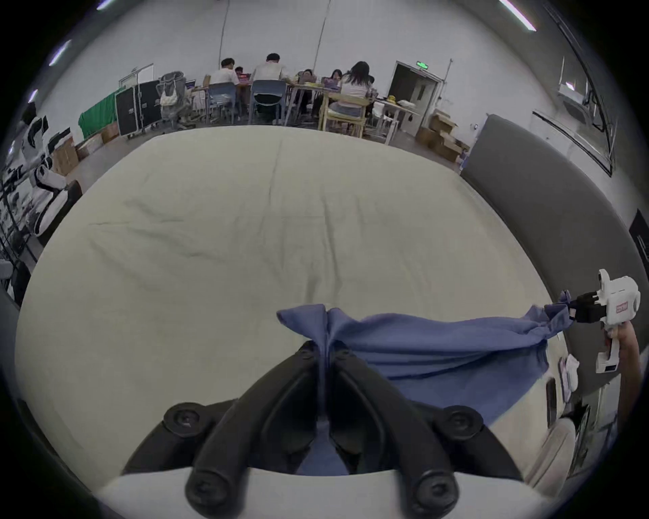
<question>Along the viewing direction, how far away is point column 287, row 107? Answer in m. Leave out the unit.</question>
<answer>2.403</answer>
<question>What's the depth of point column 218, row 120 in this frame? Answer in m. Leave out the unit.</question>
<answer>2.671</answer>
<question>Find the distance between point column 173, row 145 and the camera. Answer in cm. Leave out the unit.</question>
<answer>59.2</answer>
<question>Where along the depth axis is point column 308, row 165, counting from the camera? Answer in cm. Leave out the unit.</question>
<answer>54.9</answer>
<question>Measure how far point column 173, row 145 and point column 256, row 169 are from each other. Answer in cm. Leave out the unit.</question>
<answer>57.8</answer>
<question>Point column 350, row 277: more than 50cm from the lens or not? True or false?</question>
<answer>False</answer>
